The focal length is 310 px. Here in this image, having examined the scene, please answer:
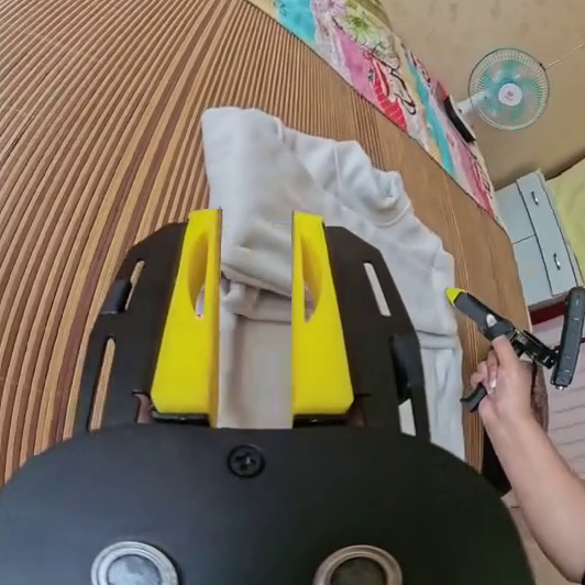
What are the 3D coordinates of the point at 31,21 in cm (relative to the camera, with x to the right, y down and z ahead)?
(-27.8, -26.9, 16.0)

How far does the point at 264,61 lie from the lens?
400mm

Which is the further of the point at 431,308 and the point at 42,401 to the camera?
the point at 431,308

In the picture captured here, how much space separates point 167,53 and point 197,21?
11.4cm

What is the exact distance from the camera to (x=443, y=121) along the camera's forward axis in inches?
44.10

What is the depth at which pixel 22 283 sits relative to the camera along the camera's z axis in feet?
0.544

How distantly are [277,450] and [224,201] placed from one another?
25.2 centimetres

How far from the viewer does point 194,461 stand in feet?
0.174

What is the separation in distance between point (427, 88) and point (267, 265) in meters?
1.404

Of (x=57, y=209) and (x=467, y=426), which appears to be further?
(x=467, y=426)

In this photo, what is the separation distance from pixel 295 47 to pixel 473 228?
2.517 feet

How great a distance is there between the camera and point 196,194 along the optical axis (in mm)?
277

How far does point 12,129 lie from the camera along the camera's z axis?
0.529ft

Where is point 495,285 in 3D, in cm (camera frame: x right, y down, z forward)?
(66.4, 0.8, 90.6)

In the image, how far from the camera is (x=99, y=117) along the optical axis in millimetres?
217

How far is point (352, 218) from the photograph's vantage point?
0.428m

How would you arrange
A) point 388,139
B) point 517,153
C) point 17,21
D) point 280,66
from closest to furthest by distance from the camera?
point 17,21 < point 280,66 < point 388,139 < point 517,153

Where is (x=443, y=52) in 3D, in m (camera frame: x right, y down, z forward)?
(0.845, -1.191, 1.186)

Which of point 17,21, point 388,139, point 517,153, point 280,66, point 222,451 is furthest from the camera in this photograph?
point 517,153

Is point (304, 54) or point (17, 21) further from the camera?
point (304, 54)

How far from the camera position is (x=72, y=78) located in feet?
0.645

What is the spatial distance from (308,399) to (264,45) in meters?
0.556

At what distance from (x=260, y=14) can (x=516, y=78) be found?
1327mm
